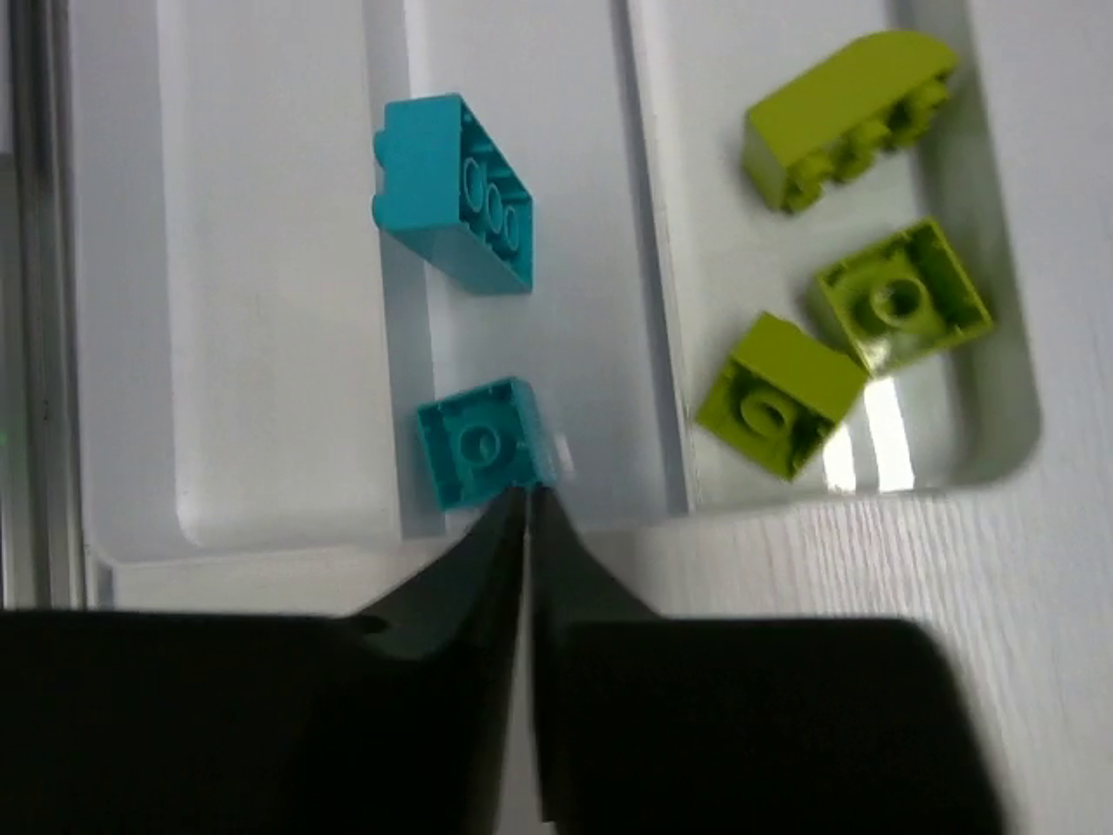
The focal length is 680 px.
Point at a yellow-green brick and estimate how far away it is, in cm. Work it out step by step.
Location: (875, 94)
Edge pixels: (819, 63), (875, 151)
Span in pixels = √((875 − 819)² + (151 − 63)²) = 104 px
Physical span ≈ 2.6 cm
Depth = focal length × physical span / span in pixels = 680 × 2.6 / 104 = 17.0 cm
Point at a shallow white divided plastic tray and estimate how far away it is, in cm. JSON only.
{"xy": [265, 340], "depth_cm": 23.8}
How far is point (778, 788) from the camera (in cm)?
2.9
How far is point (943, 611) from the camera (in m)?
0.18
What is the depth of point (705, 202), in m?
0.20
